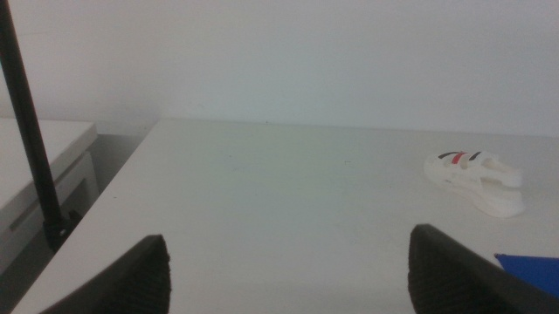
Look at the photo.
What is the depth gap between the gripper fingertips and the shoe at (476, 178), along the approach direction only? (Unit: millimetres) 323 mm
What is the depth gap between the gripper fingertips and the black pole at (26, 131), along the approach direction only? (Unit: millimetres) 309 mm
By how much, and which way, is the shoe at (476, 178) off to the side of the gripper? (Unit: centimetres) 22.6 cm right
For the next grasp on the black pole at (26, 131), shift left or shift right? left
